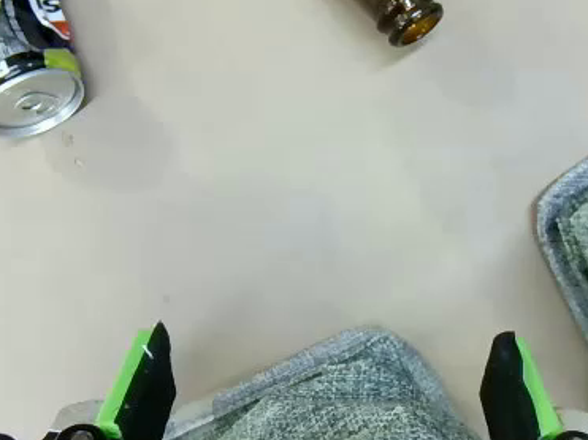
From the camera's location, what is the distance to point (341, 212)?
24.4cm

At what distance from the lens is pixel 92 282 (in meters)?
0.254

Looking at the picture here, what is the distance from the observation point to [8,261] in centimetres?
26.1

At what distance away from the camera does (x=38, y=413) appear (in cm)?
25.3

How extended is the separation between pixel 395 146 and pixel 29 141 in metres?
0.178

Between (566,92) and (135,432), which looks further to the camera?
(566,92)

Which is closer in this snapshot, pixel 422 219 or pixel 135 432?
pixel 135 432

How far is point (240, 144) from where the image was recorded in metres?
0.252

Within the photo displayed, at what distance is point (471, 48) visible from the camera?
0.242 metres

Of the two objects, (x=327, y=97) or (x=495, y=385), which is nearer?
(x=495, y=385)

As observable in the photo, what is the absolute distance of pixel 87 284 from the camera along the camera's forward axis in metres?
0.255

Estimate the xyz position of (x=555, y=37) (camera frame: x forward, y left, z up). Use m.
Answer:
(0.236, -0.120, 0.085)

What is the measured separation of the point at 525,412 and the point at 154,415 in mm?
81

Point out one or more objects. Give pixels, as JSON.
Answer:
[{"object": "dark can", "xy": [18, 26]}]

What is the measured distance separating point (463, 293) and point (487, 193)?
4.4 centimetres

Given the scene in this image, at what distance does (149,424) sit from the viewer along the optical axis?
119 millimetres

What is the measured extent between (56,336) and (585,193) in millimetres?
252

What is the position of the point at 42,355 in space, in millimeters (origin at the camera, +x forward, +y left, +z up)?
(254, 122, -65)
